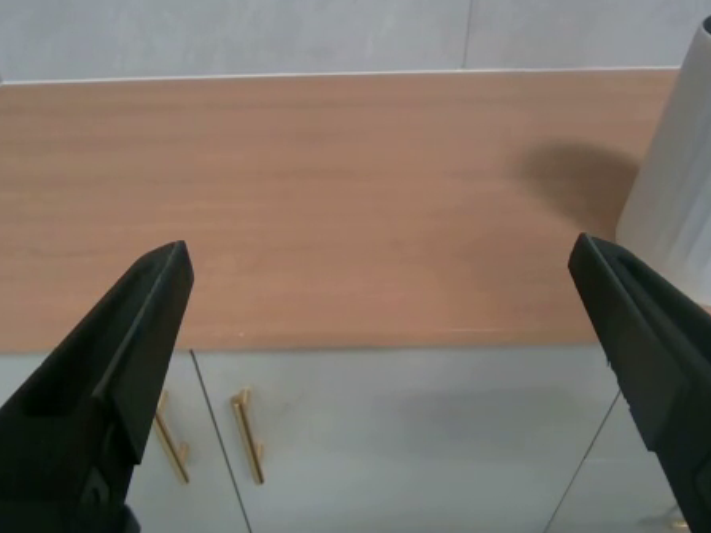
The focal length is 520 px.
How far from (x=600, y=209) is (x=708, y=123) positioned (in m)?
0.180

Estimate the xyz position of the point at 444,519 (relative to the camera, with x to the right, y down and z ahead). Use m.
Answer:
(0.120, 0.340, 0.679)

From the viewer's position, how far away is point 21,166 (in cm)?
62.2

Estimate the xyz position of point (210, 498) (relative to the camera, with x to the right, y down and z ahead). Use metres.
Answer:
(-0.174, 0.279, 0.604)

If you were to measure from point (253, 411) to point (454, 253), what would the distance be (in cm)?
24.0

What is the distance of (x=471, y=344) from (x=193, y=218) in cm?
30.7

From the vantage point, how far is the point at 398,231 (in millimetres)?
513

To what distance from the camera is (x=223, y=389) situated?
45.1 cm

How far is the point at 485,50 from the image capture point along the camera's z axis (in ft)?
2.842

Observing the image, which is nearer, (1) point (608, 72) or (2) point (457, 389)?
(2) point (457, 389)

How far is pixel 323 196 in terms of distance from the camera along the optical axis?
564mm

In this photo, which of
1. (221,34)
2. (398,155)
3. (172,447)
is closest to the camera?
(172,447)

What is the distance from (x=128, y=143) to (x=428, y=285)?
0.462 m

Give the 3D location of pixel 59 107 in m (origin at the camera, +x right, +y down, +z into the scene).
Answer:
(-0.453, -0.244, 0.775)

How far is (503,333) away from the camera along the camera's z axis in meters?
0.408

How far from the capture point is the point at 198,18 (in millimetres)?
811

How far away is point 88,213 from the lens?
0.536 meters

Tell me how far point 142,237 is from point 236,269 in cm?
11.4

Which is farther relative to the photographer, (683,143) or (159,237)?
(159,237)

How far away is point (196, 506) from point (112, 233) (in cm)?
35.1

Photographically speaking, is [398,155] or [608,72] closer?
[398,155]

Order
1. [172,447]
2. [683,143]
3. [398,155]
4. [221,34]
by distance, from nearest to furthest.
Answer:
1. [683,143]
2. [172,447]
3. [398,155]
4. [221,34]

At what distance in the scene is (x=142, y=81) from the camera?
864mm
